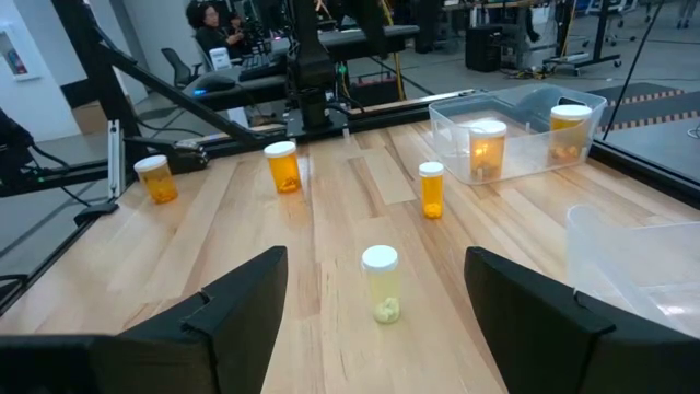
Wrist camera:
Input: Does pointing the jaws straight at the pale bottle at (381, 284) require an upward or a downward shift in the gripper camera image? Reply in plain English.
Output: Move down in the image.
Input: In gripper-forward terms, how far away is the pale bottle at (381, 284) from the tips? Reply in plain English.
Output: Around 13.9 cm forward.
